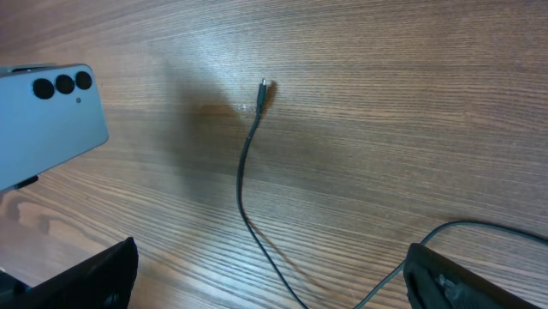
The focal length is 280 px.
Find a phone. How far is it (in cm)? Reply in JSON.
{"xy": [54, 128], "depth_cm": 20.5}
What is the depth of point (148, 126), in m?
0.421
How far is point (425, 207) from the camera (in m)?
0.268
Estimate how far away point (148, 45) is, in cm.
41.0
